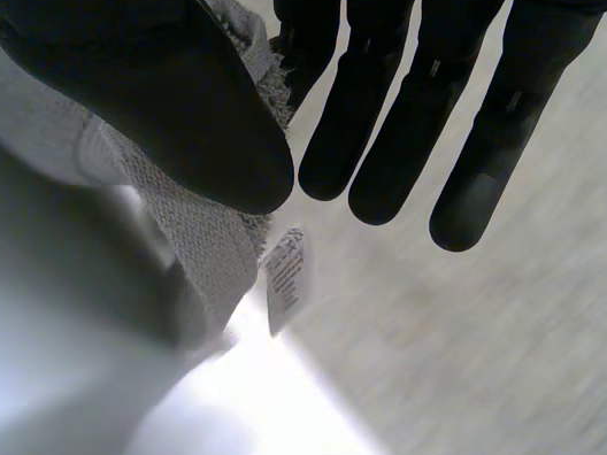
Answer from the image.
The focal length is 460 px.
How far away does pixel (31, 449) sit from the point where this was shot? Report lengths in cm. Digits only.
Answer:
21
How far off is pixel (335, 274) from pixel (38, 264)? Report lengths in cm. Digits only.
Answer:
33
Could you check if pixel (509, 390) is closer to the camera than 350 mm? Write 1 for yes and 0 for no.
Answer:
0
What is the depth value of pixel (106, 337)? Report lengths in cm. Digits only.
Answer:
30
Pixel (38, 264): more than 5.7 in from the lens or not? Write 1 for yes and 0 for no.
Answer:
1
